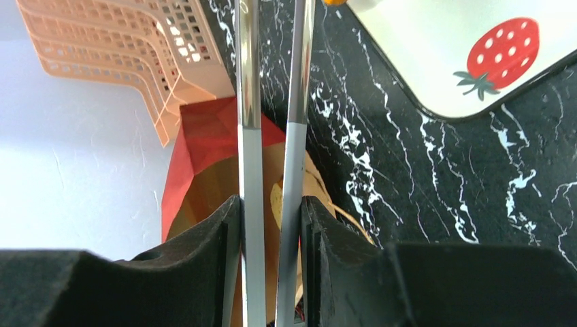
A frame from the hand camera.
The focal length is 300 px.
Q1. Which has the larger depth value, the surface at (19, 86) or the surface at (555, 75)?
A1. the surface at (19, 86)

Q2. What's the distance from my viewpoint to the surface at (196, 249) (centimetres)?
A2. 7.9 cm

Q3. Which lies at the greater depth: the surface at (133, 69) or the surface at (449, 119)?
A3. the surface at (133, 69)

